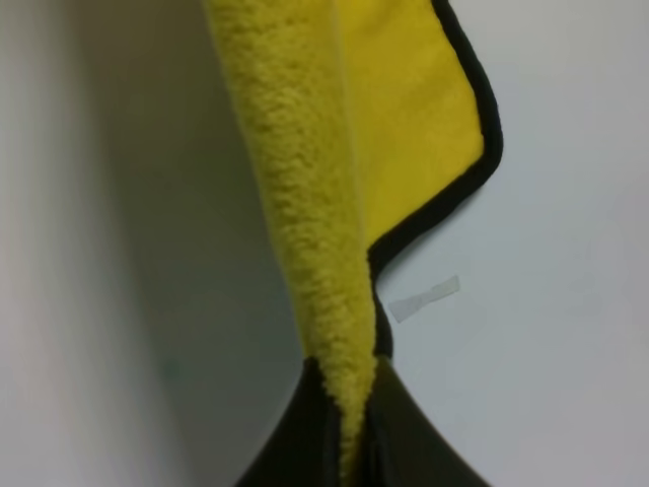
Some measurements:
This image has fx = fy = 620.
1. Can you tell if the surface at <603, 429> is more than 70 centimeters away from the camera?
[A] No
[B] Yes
A
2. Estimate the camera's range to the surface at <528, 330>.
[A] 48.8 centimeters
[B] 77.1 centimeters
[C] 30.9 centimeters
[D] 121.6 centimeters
C
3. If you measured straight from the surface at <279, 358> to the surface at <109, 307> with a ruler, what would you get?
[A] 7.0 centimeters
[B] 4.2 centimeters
A
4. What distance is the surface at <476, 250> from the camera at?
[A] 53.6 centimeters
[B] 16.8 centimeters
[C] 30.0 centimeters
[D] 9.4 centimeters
C
